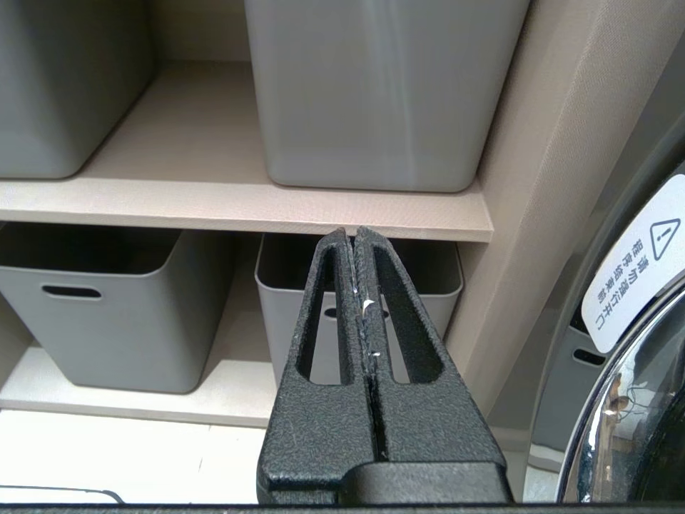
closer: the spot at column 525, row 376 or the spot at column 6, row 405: The spot at column 525, row 376.
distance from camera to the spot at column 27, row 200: 48.9 cm.
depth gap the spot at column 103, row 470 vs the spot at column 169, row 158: 15.0 cm.
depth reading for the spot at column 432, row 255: 66.2 cm.
